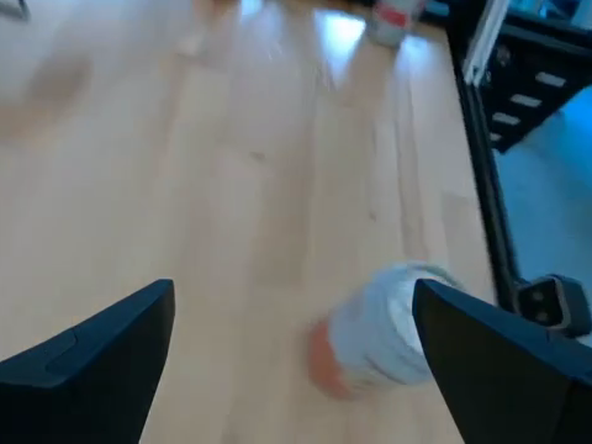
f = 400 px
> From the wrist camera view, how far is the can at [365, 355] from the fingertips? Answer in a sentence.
Distance is 13.5 cm.
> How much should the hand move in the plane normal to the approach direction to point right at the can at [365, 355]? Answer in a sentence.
Move 5.2 cm right and 8.8 cm down.
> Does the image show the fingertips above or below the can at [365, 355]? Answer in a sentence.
In the image, the fingertips are above the can at [365, 355].
